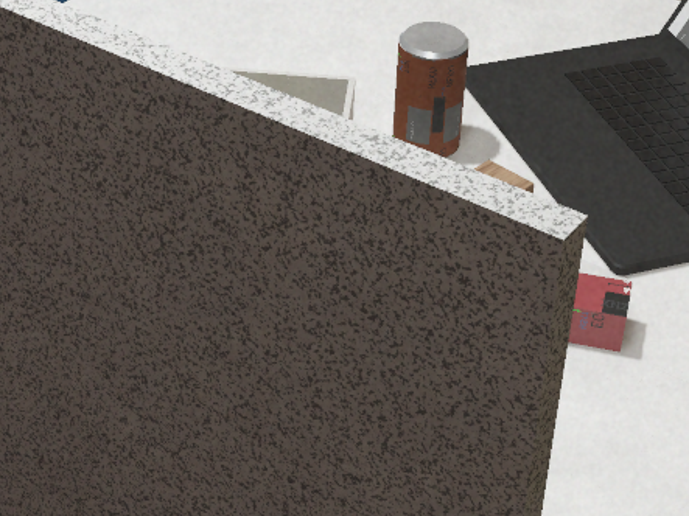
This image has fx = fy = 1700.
Could you figure out which of pixel x=428, y=13 and the can @ x=431, y=86 is farther away?
Answer: Pixel x=428, y=13.
Estimate depth: pixel x=588, y=495.
Answer: Its depth is about 1.31 meters.
Tell me the distance from the viewpoint to pixel x=613, y=324.
Answer: Depth: 1.42 meters.
Looking at this photo, what's the depth of pixel x=635, y=117?
Answer: Roughly 1.71 meters from the viewpoint.
